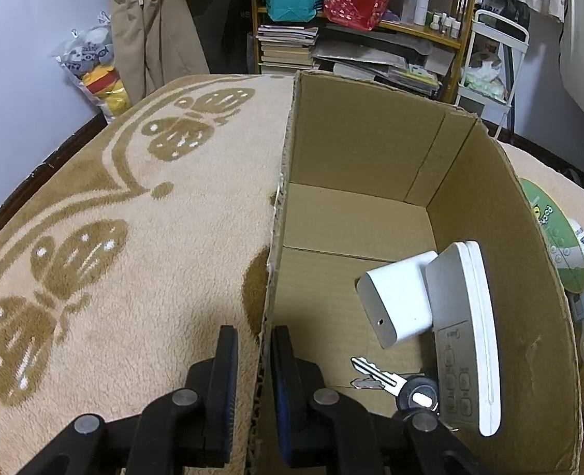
1. Depth-wise, point x=31, y=91 or the black fob at x=419, y=392: which comes first?
Options: point x=31, y=91 | the black fob at x=419, y=392
the black fob at x=419, y=392
2. I wonder if the beige patterned carpet at x=103, y=226 is further away from the camera than the white rectangular remote control at x=465, y=330.
Options: Yes | No
Yes
3. Next, the distance between the white plastic cube-shaped adapter at x=400, y=301 and the beige patterned carpet at x=103, y=226.
Options: 26.3 centimetres | 14.6 centimetres | 8.2 centimetres
26.3 centimetres
